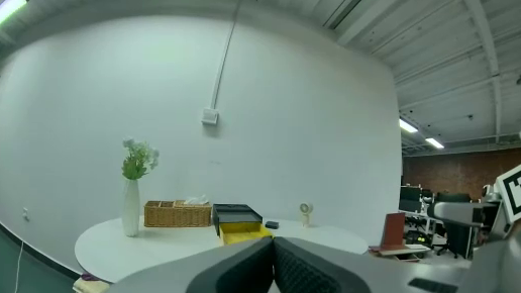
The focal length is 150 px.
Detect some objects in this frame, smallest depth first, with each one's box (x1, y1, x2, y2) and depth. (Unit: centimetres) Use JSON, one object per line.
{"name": "white flower bouquet", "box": [122, 138, 160, 180], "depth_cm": 42.7}
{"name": "brown wicker basket", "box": [144, 201, 212, 227], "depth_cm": 56.2}
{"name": "yellow plastic bin", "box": [219, 222, 273, 245], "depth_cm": 62.5}
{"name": "small handheld fan", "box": [299, 203, 313, 227], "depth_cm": 80.4}

